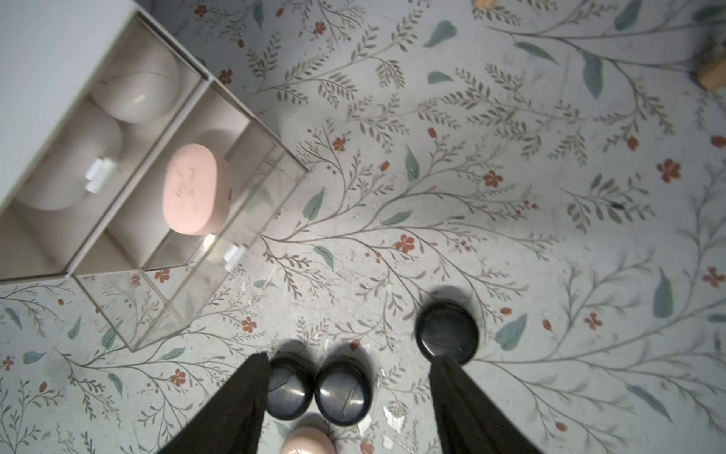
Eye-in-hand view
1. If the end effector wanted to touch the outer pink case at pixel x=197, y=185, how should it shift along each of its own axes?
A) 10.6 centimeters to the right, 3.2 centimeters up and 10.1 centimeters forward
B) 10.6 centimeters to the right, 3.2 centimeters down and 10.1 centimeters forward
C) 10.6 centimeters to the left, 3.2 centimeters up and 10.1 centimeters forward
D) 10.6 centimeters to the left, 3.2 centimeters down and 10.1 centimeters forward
C) 10.6 centimeters to the left, 3.2 centimeters up and 10.1 centimeters forward
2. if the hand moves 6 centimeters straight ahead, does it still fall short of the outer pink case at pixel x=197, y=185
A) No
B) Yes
B) Yes
